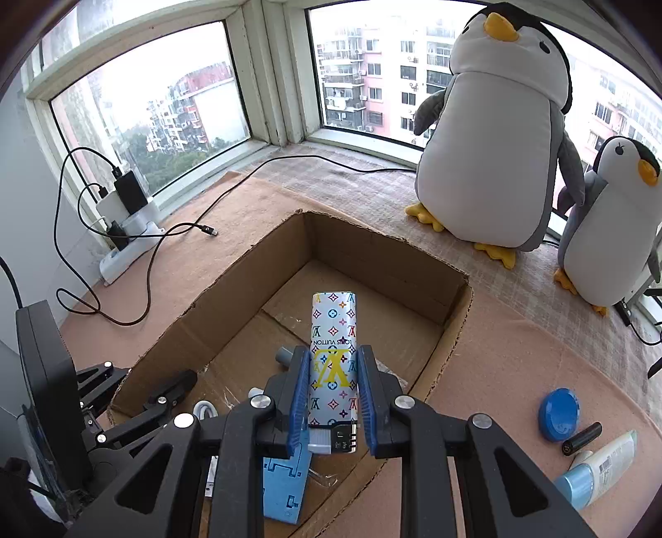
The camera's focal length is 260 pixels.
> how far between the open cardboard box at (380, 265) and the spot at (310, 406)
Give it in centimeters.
14.4 cm
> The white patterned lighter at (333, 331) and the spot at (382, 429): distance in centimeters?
5.7 cm
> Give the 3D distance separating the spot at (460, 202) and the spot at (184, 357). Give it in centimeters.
31.0 cm
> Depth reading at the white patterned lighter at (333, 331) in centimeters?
12.0 cm
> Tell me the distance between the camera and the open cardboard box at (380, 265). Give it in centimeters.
21.7 cm
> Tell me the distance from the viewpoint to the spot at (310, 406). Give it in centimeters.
10.3 cm
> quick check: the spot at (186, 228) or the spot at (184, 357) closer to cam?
the spot at (184, 357)
